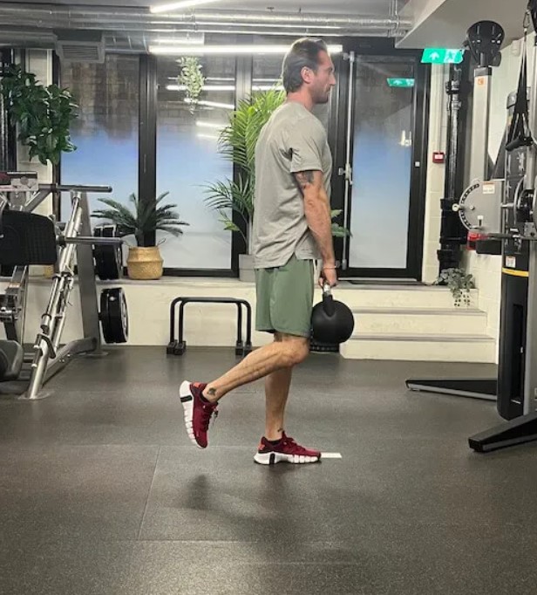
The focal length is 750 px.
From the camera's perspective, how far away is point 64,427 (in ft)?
12.4

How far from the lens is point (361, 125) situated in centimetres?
745

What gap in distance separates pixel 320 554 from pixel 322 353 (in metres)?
3.91

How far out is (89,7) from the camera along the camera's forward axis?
621 cm

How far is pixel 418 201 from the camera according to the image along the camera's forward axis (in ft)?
24.5

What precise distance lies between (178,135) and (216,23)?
4.83ft

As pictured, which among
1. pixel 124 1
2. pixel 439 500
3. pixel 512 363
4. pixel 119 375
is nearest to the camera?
pixel 439 500

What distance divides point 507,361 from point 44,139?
4477 millimetres

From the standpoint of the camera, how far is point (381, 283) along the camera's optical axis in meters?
7.22

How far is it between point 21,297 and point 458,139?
4.21 meters

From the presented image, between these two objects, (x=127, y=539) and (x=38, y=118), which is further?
(x=38, y=118)

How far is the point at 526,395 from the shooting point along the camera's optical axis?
3924mm

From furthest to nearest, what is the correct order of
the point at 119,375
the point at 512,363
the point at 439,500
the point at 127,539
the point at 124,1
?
the point at 124,1 > the point at 119,375 > the point at 512,363 > the point at 439,500 > the point at 127,539

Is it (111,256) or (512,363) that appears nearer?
(512,363)

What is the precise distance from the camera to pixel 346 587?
2.08 meters

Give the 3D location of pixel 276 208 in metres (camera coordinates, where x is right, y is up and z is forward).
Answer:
(0.03, 0.36, 3.05)

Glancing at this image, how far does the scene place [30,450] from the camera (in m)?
3.38

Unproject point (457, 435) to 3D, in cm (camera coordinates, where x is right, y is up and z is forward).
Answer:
(95, -70, 380)

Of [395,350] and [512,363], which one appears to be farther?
[395,350]

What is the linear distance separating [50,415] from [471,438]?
7.16ft

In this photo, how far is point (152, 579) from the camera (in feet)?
6.88

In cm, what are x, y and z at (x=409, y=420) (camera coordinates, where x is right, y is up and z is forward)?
(77, -67, 410)

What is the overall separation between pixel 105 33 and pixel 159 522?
5.11m
